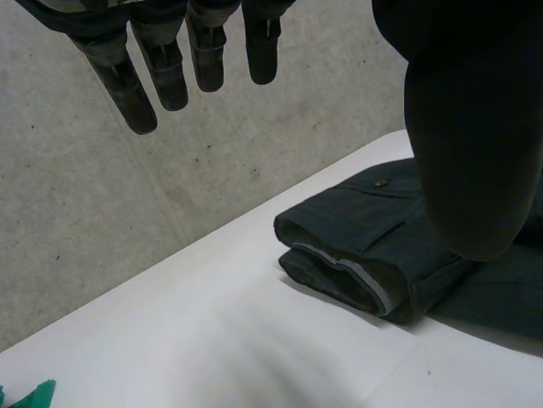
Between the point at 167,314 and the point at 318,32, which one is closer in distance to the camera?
the point at 167,314

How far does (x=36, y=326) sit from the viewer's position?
22.92 inches

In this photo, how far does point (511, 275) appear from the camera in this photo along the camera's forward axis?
261 mm

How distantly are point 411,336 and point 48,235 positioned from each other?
0.603 m

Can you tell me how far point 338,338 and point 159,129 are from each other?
546mm

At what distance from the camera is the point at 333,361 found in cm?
25.3

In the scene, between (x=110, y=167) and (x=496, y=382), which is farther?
(x=110, y=167)

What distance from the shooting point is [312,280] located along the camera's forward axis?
13.41 inches

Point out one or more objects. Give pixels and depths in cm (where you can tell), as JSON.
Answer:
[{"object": "green cloth", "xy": [33, 396], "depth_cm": 36.1}, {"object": "folded garment", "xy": [356, 246]}]

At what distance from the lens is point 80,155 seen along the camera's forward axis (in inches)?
23.57

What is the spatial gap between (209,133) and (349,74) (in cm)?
42.9

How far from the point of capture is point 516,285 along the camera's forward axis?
0.251 m

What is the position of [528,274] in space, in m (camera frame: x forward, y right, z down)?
(0.255, 0.198, 0.053)

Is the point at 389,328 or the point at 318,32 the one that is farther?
the point at 318,32

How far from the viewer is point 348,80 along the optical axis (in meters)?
0.883

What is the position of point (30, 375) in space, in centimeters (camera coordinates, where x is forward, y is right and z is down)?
(43.4, -31.7, 22.1)

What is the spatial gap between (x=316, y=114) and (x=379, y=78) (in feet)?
0.828

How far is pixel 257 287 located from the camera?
40.4 cm
